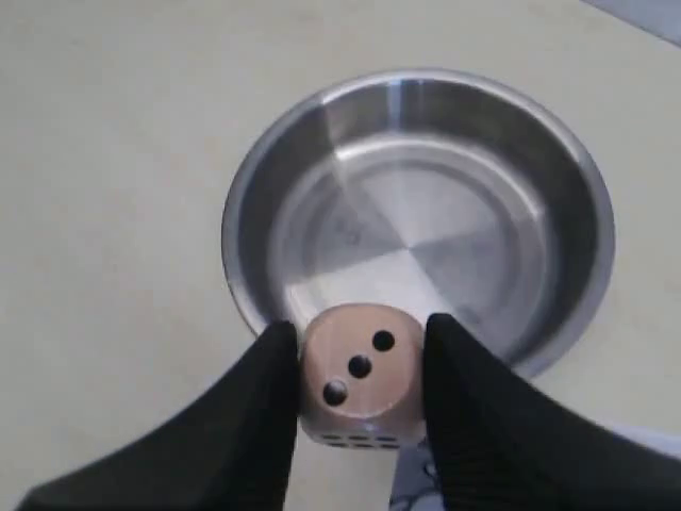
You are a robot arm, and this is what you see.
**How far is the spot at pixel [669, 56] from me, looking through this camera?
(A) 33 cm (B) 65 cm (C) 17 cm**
(A) 33 cm

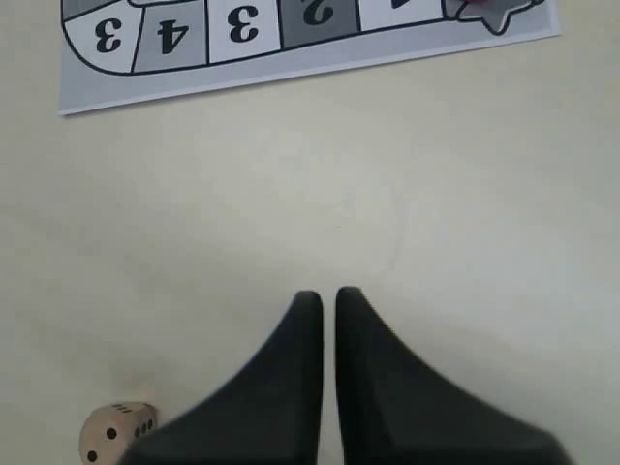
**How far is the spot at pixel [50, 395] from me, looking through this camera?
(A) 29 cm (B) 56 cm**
(A) 29 cm

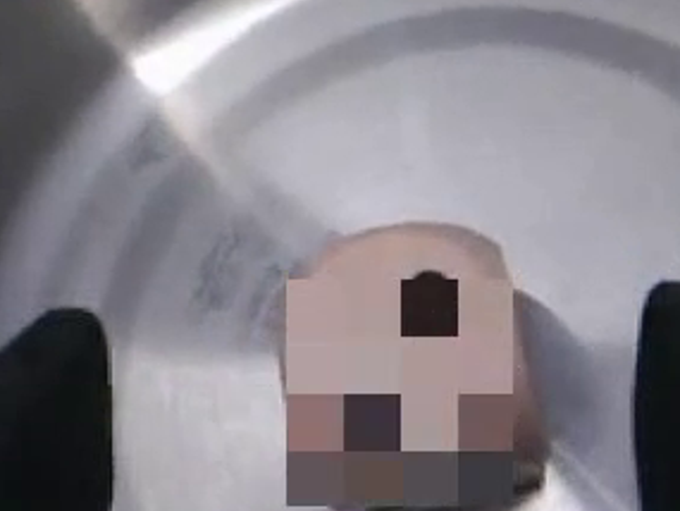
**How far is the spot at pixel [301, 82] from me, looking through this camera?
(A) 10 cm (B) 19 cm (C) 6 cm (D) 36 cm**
(B) 19 cm

